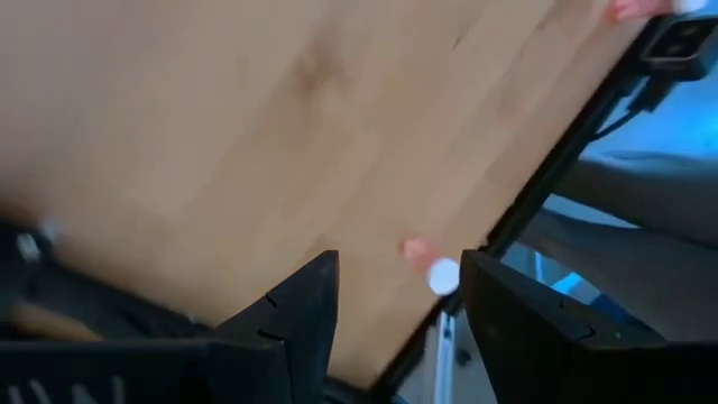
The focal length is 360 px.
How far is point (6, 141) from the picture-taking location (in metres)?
0.22

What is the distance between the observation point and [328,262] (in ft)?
0.31

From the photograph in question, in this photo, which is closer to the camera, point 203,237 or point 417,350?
point 203,237

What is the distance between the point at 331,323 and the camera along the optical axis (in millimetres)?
93

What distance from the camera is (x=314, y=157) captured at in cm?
27.9

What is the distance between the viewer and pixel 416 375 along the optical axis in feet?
1.17

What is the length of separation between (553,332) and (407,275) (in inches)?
11.35

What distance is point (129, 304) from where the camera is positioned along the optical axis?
25.7cm

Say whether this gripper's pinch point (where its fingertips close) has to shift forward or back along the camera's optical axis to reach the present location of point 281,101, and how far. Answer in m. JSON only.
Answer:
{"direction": "forward", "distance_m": 0.149}

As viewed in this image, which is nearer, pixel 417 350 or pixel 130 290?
pixel 130 290

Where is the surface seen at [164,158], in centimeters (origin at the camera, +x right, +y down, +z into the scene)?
(-13.5, -3.2, 24.6)

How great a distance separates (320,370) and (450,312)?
31.2 cm

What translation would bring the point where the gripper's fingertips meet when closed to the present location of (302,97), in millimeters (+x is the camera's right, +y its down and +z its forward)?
(-53, -98, 153)

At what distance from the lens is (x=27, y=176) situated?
22.4 cm

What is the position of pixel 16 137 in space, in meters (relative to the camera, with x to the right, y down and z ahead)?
(-0.208, -0.041, 0.217)

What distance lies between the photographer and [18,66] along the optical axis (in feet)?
0.68

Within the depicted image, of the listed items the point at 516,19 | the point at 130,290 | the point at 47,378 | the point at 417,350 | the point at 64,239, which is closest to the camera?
the point at 47,378

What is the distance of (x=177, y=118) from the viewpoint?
241 mm

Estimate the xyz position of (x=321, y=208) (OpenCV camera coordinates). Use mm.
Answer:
(-33, 2, 295)

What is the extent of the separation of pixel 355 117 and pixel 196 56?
11.5cm

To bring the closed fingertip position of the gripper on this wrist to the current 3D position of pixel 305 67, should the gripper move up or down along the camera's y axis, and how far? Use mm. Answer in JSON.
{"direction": "up", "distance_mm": 117}

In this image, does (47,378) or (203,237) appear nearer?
(47,378)

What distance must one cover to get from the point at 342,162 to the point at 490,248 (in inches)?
7.06

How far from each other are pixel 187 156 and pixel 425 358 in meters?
0.28

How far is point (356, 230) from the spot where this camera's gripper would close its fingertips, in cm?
20.2

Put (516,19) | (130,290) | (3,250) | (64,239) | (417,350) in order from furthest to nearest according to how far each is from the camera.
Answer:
(417,350) → (516,19) → (130,290) → (64,239) → (3,250)

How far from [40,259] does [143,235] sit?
56 mm
